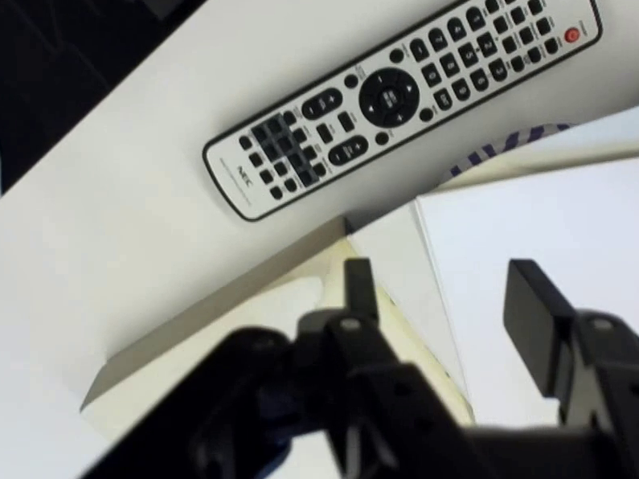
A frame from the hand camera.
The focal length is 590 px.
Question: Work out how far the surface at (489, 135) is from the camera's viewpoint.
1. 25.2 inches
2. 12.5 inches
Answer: 2

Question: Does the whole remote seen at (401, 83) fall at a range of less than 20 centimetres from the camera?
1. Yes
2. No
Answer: 2

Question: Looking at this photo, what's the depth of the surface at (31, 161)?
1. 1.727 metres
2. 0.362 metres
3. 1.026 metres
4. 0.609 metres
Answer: 3

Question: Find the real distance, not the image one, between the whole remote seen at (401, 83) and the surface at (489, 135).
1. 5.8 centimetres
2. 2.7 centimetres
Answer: 1

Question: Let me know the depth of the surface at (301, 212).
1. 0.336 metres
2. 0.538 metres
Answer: 1

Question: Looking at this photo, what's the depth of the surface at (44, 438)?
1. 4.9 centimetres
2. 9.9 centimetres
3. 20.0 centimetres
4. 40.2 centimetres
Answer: 4

